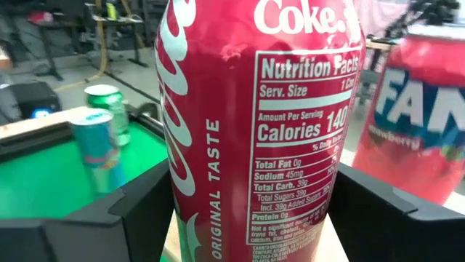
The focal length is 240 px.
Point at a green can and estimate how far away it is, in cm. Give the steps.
Pixel: (104, 94)
Opposite edges: (94, 85), (128, 130)
Span in the image = √((128 − 94)² + (130 − 85)²) = 56 px
Physical span ≈ 10.8 cm
Distance = focal length × physical span ÷ span in the image = 240 × 10.8 ÷ 56 = 46.3 cm
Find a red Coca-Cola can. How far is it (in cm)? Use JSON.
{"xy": [259, 58], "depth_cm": 5.2}
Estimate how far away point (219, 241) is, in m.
0.077
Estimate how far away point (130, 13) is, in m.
3.593
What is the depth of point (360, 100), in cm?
303.1
